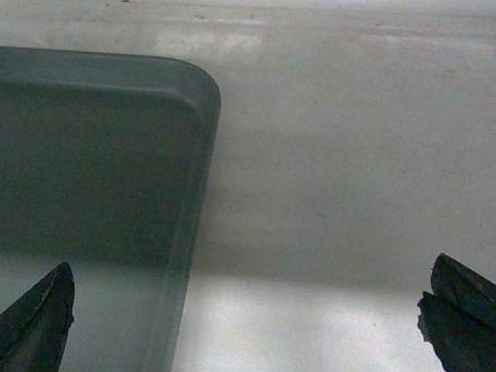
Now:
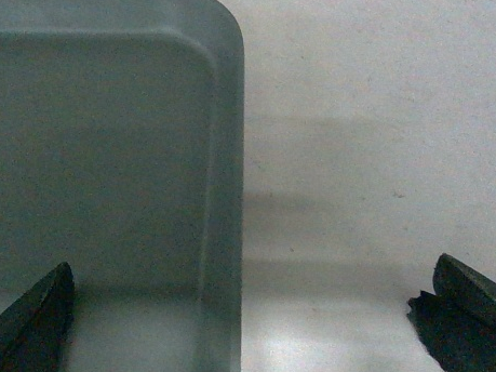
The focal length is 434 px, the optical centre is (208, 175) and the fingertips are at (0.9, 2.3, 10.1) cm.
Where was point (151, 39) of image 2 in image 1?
[157, 96]
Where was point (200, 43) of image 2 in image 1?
[192, 101]
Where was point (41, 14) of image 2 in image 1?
[79, 73]
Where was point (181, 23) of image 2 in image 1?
[180, 86]
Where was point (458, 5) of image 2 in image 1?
[393, 88]
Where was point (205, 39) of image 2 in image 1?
[196, 98]
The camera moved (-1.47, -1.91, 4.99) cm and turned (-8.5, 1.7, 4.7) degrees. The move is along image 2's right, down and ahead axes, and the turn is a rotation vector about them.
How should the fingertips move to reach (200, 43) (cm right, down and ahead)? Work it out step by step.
Match in image 1: (192, 101)
Lens distortion: small
With the camera's turn undone = (192, 101) rotated by (8.5, -1.7, -4.7) degrees = (169, 35)
Parallax in x = 169 - 200 = -31 px
Pixels from centre = 169 - 208 = -39 px
Depth = (focal length * move right - pixels from centre * move ahead) / parallax = (434 * (-1.47) - (-39) * 4.99) / (-31) = (-637.98 - (-194.61)) / (-31) = -443.37 / (-31) = 14.3 cm
Right of the camera = (x - centre x) * depth / focal length = (200 - 208) * 14.3 / 434 = -0.3 cm
Down from the camera = (y - centre y) * depth / focal length = (43 - 175) * 14.3 / 434 = -4.3 cm
Offset = (right, down, depth) - fingertips = (-0.3, -4.3, 14.3) - (0.9, 2.3, 10.1) = (-1.2, -6.6, 4.2) cm
Would closing now pinch that exact spot? no
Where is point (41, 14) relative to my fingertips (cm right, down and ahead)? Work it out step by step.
Match in image 1: (79, 73)
Lens distortion: small
With the camera's turn undone = (79, 73) rotated by (8.5, -1.7, -4.7) degrees = (47, 13)
Parallax in x = 47 - 41 = 6 px, too small to triangulate
Depth ~ 15.6 cm
Right of the camera = (x - centre x) * depth / focal length = (41 - 208) * 15.6 / 434 = -6.0 cm
Down from the camera = (y - centre y) * depth / focal length = (14 - 175) * 15.6 / 434 = -5.8 cm
Offset = (right, down, depth) - fingertips = (-6.0, -5.8, 15.6) - (0.9, 2.3, 10.1) = (-6.9, -8.1, 5.5) cm
Would closing now pinch that exact spot? no
